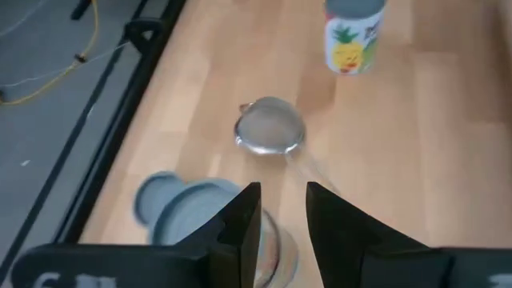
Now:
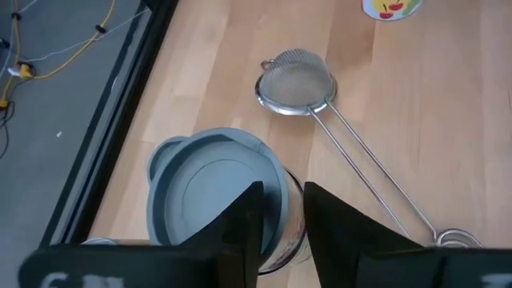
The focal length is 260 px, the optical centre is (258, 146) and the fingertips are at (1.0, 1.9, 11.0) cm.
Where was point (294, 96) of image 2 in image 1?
[268, 137]
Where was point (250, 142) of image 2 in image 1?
[232, 187]
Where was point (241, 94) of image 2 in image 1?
[221, 133]
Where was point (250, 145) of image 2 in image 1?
[231, 190]
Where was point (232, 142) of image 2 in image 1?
[218, 189]
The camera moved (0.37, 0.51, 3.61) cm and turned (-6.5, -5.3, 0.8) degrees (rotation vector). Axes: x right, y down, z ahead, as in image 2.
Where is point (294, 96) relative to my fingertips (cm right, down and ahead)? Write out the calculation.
In image 1: (268, 137)
Lens distortion: small
Without the rotation = (268, 137) rotated by (6.5, 5.3, -0.8) degrees = (292, 107)
Shift in y = 107 − 96 = 11 px
Pixels from centre = 107 − 146 = -39 px
Depth = (focal length × move down − pixels from centre × move ahead) / shift = (260 × 0.51 − (-39) × 3.61) / 11 = (132.6 − (-140.79)) / 11 = 273.39 / 11 = 24.9 cm
Right of the camera = (x − centre x) × depth / focal length = (294 − 258) × 24.9 / 260 = 3.4 cm
Down from the camera = (y − centre y) × depth / focal length = (96 − 146) × 24.9 / 260 = -4.8 cm
Offset = (right, down, depth) − fingertips = (3.4, -4.8, 24.9) − (1.0, 1.9, 11.0) = (2.4, -6.7, 13.9) cm
Between the fingers? no
